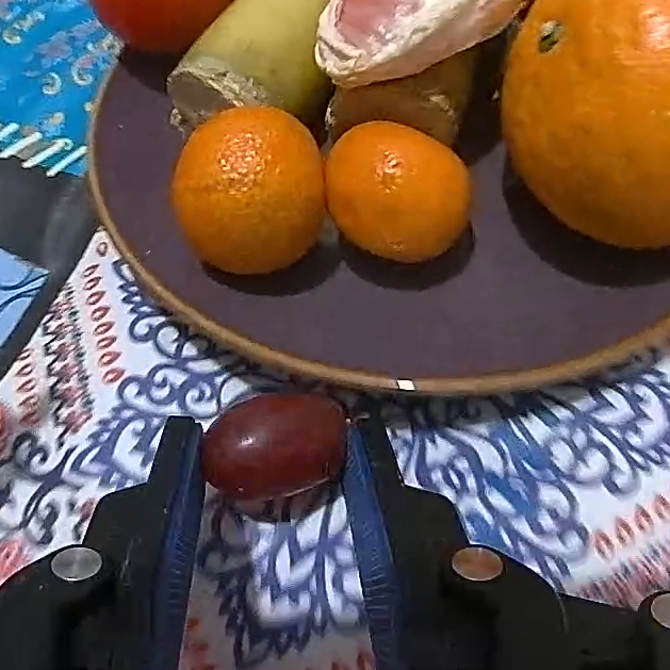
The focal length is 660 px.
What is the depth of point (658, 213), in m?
0.11
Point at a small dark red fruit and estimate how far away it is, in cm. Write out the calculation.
Location: (272, 443)
Opposite edges: (203, 447), (344, 447)
Span in pixels = 344 − 203 = 141 px
Actual span ≈ 2.5 cm
Distance = focal length × actual span / span in pixels = 660 × 2.5 / 141 = 11.7 cm
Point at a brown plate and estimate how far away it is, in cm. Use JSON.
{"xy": [532, 304], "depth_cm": 13.5}
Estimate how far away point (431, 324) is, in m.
0.14
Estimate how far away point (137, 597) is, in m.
0.07
